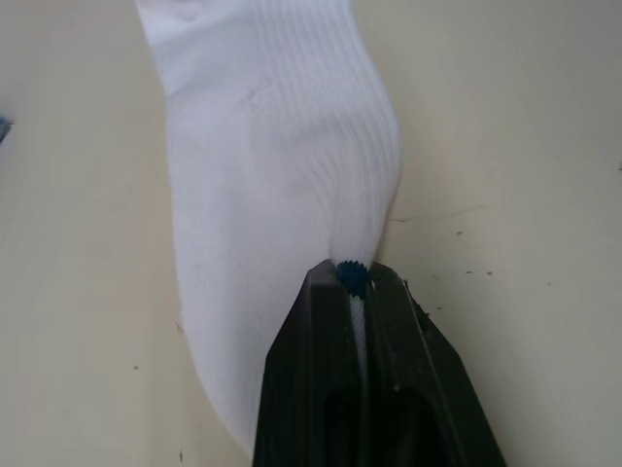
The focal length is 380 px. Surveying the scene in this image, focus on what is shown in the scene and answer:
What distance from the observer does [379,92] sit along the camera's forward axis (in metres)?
0.11

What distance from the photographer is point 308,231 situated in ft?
0.32

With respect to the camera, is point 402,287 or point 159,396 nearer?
point 402,287

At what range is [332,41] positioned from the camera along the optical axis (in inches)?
4.68

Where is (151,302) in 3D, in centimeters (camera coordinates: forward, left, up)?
(11.5, 4.7, -2.1)

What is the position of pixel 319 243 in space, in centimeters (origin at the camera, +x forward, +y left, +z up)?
(9.6, -0.3, -0.3)

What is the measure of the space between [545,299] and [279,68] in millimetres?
98

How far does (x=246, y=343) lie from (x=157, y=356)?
0.103 ft

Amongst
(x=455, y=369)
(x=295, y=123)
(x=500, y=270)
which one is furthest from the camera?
(x=295, y=123)

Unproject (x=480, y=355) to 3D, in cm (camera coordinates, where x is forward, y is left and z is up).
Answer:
(8.2, -3.7, -2.6)

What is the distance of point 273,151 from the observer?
11.0cm

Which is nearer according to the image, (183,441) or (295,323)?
(295,323)

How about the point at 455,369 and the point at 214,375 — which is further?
the point at 214,375

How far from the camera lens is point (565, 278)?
8.3 centimetres

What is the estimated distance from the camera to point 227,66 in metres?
0.13

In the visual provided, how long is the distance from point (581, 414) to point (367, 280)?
0.156ft

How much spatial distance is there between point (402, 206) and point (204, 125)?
70mm

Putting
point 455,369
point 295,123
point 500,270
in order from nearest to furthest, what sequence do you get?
point 455,369
point 500,270
point 295,123

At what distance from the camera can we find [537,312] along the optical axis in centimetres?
8.2

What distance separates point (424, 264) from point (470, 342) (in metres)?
0.02

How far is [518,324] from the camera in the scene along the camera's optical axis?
8.2cm

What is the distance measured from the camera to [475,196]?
0.10m

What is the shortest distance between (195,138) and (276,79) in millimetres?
32
